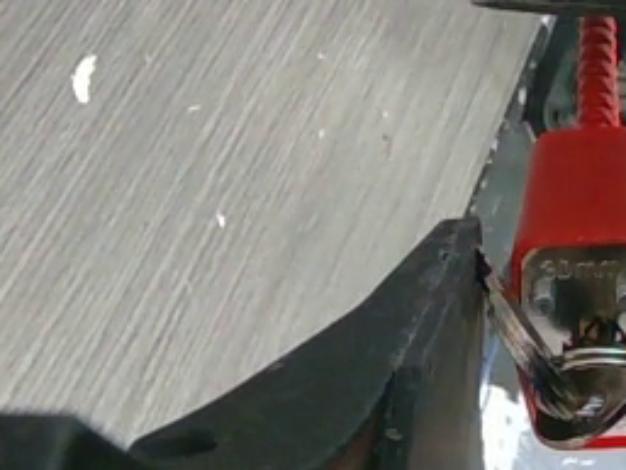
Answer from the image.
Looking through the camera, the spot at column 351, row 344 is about 10.0 centimetres away.
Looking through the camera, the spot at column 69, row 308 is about 25.8 centimetres away.
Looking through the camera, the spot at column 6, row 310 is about 24.4 centimetres away.
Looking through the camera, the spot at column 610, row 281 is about 12.5 centimetres away.
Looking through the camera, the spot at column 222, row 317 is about 30.6 centimetres away.
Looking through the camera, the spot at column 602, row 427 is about 12.9 centimetres away.
